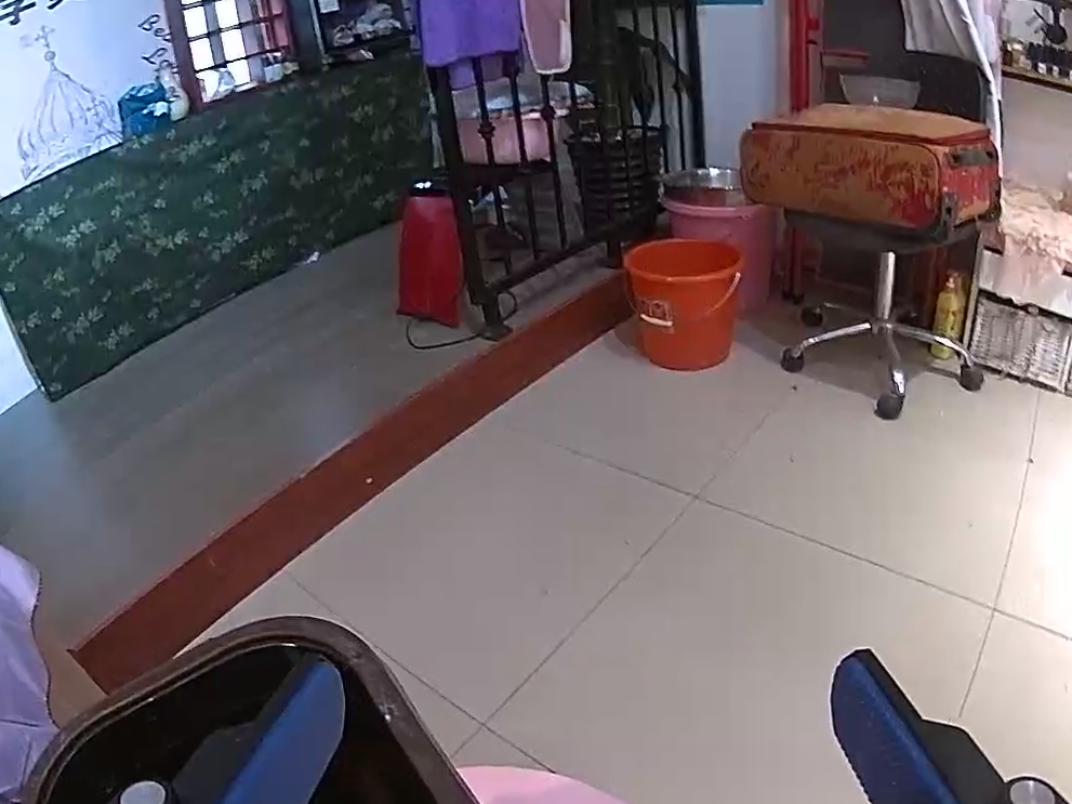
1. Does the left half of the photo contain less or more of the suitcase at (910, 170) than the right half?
less
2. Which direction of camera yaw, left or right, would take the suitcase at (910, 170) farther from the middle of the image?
left
